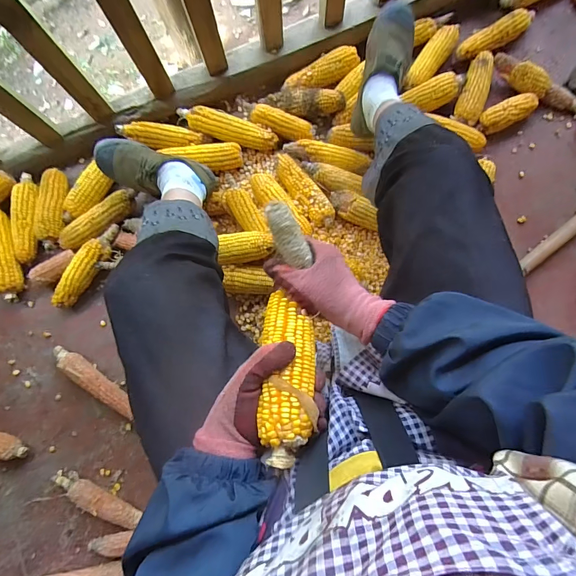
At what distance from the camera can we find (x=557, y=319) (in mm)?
763

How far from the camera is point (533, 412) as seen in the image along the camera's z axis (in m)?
0.230

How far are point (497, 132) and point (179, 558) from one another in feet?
3.100

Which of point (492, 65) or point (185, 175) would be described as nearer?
point (185, 175)

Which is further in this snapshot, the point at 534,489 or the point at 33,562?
the point at 33,562

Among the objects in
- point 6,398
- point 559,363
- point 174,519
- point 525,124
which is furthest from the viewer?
point 525,124

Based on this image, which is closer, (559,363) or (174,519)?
(559,363)

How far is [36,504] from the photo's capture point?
2.314 ft

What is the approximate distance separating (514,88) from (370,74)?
1.276ft

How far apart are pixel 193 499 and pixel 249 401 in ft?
0.291

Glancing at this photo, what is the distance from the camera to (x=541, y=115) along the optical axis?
0.828 meters

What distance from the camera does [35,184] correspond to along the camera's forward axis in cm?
80.4

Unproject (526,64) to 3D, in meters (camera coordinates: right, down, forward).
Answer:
(0.521, -0.488, 0.786)

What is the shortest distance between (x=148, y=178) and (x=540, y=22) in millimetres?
994

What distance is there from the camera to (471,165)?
15.62 inches

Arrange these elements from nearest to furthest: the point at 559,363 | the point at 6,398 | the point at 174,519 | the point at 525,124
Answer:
the point at 559,363, the point at 174,519, the point at 6,398, the point at 525,124

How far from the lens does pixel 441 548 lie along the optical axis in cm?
15.0

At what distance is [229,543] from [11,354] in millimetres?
716

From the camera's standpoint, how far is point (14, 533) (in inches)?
27.43

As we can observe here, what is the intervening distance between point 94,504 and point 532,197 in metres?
1.098

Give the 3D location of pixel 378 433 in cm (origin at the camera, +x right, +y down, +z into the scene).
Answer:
(8.2, 13.1, 32.6)

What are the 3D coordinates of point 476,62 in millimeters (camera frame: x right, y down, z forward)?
(426, -510, 813)

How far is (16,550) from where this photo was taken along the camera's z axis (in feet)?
2.266
